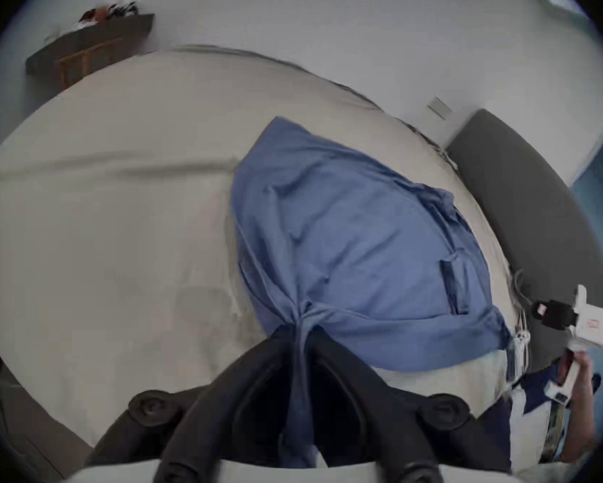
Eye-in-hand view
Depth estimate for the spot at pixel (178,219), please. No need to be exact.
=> 19 centimetres
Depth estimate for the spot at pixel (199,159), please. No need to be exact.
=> 25 centimetres
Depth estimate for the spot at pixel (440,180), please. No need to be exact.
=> 68 centimetres
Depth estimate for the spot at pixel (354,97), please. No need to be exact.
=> 90 centimetres
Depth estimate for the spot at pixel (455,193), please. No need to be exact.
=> 70 centimetres
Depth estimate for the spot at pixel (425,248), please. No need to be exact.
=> 35 centimetres
